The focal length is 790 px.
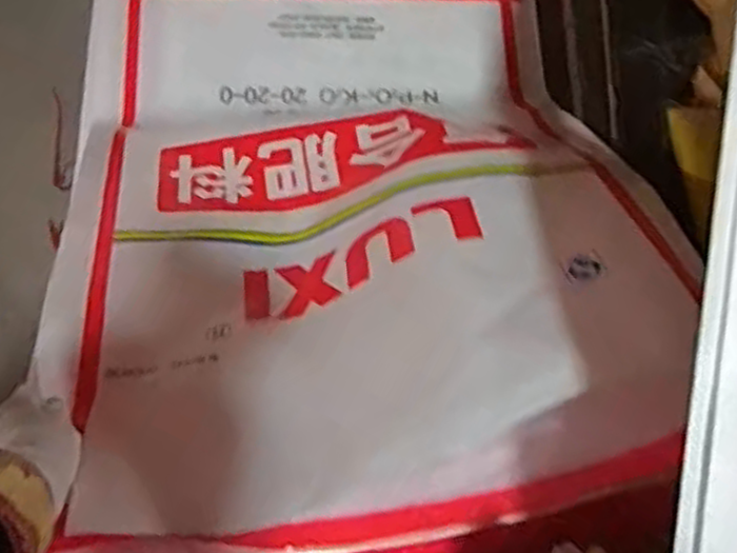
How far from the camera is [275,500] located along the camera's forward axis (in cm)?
56.7

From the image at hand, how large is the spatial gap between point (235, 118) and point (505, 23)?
14.82 inches

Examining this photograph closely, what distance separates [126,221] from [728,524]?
22.77 inches

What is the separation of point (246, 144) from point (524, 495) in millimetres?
493

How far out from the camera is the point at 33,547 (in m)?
0.479

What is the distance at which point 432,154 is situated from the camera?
793mm

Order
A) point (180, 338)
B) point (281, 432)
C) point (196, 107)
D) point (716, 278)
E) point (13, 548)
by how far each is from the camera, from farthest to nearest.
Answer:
1. point (196, 107)
2. point (180, 338)
3. point (281, 432)
4. point (13, 548)
5. point (716, 278)

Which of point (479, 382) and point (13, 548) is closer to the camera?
point (13, 548)

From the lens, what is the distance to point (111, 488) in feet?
1.870

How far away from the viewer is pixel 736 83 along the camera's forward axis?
1.282 ft

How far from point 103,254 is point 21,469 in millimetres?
276

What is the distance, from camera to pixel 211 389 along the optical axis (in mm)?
640

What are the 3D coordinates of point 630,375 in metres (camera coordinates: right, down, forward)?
(0.198, 0.074, 0.611)

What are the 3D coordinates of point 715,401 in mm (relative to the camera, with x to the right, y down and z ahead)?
(157, 56, 366)

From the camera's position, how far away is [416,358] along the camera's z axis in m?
0.600

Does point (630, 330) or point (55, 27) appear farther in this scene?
point (55, 27)

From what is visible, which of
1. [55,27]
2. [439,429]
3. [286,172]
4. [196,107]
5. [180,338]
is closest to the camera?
[439,429]

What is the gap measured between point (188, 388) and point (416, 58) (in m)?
0.565

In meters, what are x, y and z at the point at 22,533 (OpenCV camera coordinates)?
(-0.207, 0.153, 0.473)

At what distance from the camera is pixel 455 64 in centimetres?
100.9

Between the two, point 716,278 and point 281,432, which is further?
point 281,432

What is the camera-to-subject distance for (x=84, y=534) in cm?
54.0

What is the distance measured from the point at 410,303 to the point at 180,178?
32.5 cm
